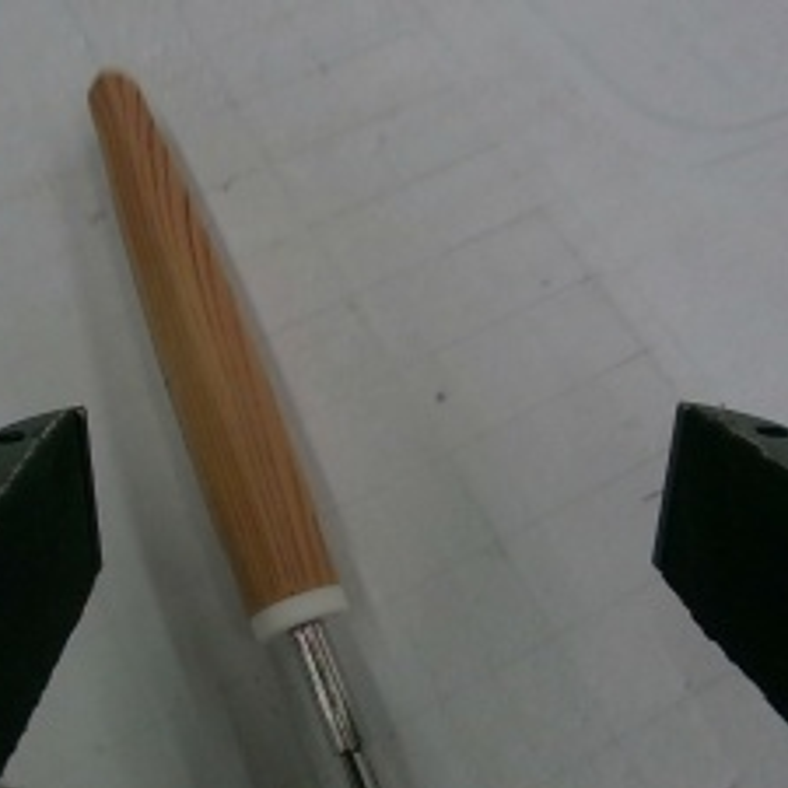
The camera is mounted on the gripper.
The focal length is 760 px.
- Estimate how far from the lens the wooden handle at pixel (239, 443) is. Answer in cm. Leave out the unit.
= 12.7
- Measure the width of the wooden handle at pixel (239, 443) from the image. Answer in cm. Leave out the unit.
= 1.5
